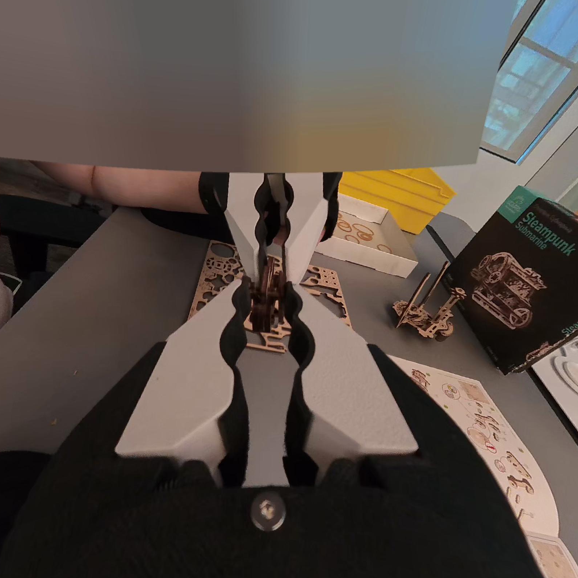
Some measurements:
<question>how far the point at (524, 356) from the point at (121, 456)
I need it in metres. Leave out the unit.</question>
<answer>0.444</answer>
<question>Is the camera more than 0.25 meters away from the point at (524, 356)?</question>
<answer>yes</answer>
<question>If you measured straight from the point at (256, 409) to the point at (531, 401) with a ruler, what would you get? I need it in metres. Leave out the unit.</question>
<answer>0.352</answer>
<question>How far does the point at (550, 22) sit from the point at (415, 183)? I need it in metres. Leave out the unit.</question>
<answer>3.078</answer>
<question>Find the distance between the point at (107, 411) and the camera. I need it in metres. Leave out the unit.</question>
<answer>0.068</answer>
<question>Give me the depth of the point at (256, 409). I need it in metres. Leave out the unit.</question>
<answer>0.233</answer>
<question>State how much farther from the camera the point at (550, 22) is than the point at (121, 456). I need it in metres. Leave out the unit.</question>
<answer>2.369</answer>
